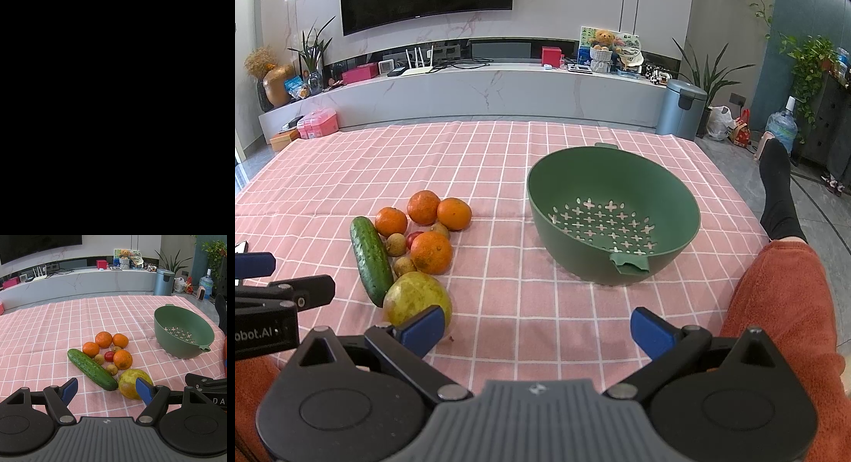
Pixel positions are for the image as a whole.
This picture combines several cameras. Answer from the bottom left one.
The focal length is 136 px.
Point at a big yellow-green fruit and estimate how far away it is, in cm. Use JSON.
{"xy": [129, 380], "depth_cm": 24.0}
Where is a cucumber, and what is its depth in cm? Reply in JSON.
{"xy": [91, 369], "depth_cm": 28.2}
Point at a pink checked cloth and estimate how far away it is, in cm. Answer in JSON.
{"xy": [33, 328], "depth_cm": 45.7}
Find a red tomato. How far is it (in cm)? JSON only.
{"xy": [109, 356], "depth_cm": 32.9}
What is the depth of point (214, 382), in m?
0.105
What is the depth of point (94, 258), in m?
1.611
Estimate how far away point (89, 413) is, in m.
0.244
